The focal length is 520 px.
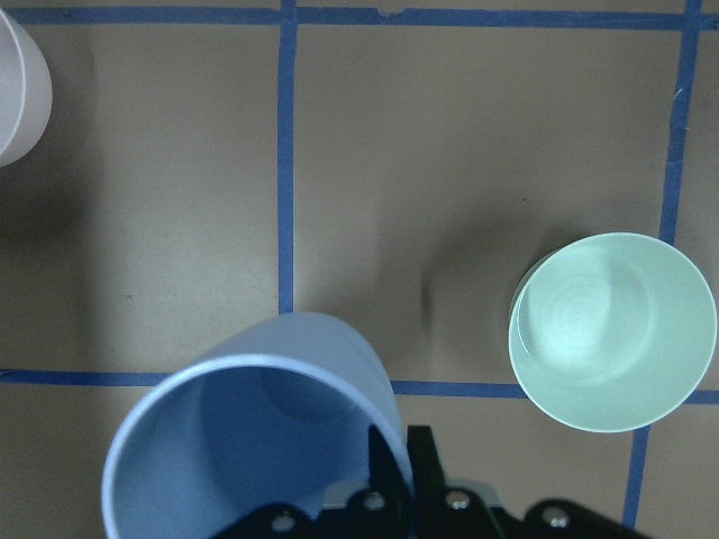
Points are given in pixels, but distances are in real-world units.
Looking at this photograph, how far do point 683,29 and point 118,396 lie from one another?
17.02 inches

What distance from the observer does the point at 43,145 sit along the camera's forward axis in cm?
33.1

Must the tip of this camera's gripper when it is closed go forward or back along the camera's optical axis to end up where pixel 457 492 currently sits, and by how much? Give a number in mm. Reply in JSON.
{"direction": "back", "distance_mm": 46}

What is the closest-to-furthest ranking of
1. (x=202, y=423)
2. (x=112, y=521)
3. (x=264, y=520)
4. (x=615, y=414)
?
(x=264, y=520) → (x=112, y=521) → (x=202, y=423) → (x=615, y=414)

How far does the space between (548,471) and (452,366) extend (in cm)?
10.0

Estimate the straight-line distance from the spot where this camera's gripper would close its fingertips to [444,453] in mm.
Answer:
212

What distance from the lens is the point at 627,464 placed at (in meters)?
0.36

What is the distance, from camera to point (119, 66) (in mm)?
324

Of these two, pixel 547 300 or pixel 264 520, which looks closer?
pixel 264 520

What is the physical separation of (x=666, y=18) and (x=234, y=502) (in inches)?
13.91

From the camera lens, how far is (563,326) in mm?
343

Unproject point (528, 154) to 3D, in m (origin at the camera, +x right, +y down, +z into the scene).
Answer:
(0.105, -0.074, 0.328)

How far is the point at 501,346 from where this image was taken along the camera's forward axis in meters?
0.35

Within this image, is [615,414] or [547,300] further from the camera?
[547,300]

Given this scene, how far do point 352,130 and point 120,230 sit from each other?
16.3 centimetres

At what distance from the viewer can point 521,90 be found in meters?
0.32

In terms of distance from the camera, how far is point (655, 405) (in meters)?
0.31

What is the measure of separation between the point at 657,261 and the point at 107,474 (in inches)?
11.94

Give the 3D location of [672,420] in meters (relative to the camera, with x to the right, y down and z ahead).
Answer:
(0.212, 0.102, 0.354)

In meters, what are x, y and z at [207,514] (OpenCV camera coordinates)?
(-0.050, 0.079, 0.168)

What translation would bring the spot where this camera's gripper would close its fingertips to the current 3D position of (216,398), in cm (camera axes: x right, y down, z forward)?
(-6.8, -0.9, 4.1)

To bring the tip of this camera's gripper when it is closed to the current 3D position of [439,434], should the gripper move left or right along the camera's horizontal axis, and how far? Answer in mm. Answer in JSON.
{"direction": "right", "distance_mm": 42}

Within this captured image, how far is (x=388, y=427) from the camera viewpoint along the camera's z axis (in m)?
0.13

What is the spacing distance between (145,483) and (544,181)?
11.01 inches

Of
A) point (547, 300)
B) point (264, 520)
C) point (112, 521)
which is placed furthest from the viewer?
point (547, 300)

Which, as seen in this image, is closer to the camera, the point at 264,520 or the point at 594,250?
the point at 264,520

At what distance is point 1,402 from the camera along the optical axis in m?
0.36
